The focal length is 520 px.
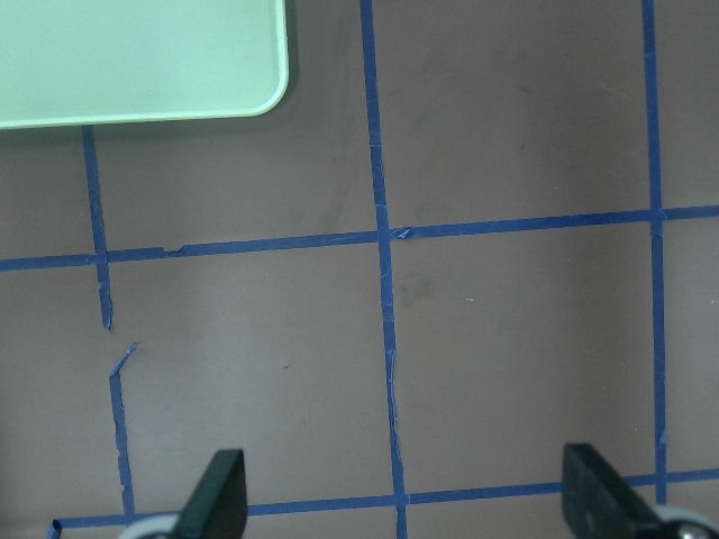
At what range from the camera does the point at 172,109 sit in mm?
438

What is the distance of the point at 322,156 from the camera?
1.456 ft

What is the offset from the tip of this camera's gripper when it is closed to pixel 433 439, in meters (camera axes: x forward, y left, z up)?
(0.305, -0.052, -0.093)

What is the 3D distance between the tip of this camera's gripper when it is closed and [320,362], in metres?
0.303

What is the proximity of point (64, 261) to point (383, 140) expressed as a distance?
0.960 feet

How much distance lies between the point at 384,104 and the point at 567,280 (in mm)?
219

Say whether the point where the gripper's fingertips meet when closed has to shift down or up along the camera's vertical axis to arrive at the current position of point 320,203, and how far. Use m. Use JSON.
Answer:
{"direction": "up", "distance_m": 0.116}

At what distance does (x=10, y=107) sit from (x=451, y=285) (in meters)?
0.402

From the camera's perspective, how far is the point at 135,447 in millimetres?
462

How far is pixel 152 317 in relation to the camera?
453 millimetres

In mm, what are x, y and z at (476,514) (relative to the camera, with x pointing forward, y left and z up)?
(472, -105, -221)

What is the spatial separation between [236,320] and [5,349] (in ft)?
0.670

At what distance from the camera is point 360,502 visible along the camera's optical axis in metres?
0.470

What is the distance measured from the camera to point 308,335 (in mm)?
456

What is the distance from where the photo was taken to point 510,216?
450 millimetres

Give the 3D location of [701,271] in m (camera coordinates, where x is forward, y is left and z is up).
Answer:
(0.456, -0.299, 0.000)

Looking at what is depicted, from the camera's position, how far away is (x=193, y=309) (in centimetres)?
45.3

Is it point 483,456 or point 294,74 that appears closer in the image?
point 294,74

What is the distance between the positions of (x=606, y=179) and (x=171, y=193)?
0.373 m

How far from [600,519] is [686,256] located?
1.344ft

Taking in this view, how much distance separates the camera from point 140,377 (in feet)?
1.501

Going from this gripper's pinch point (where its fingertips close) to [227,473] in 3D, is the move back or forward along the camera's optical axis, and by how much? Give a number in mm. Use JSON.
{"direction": "back", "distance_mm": 30}

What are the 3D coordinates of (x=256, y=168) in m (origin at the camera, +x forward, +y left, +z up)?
(0.444, 0.089, 0.087)

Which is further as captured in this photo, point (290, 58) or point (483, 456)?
point (483, 456)
